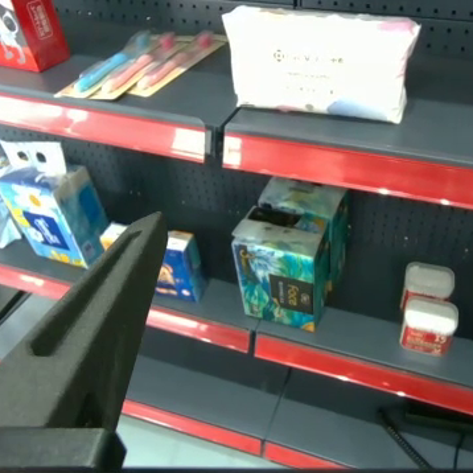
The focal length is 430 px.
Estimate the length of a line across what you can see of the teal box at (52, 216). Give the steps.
True size ≈ 15.7 cm
Edge pixels: (23, 231), (96, 195)
Size in the image = √((96 - 23)² + (231 - 195)²) = 81 px
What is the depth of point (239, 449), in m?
0.98
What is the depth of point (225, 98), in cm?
52.8
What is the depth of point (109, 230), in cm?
71.4
